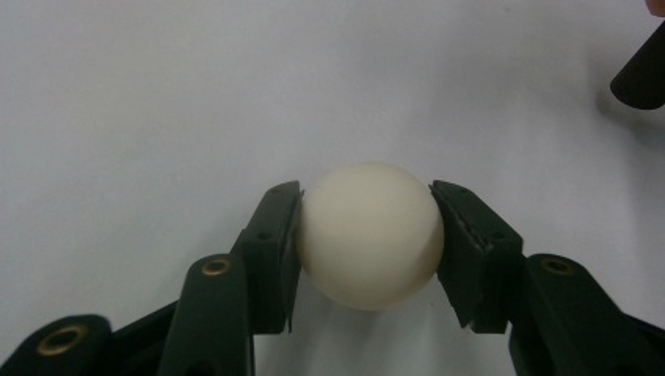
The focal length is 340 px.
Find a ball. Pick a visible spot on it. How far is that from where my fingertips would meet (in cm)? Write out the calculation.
Where the fingertips would meet: at (361, 210), depth ~ 11.4 cm
Ball: at (369, 235), depth ~ 6.9 cm
Ahead = object depth - fingertip depth = 6.9 - 11.4 = -4.5 cm
Right of the fingertips ~ -0.2 cm
Down from the fingertips ~ 0.2 cm
Straight-line distance = sqrt(ahead**2 + right**2 + down**2) = sqrt((-4.5)**2 + (-0.2)**2 + 0.2**2) = 4.5 cm
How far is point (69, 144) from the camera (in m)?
0.134
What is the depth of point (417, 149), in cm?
15.5
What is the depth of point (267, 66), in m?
0.171
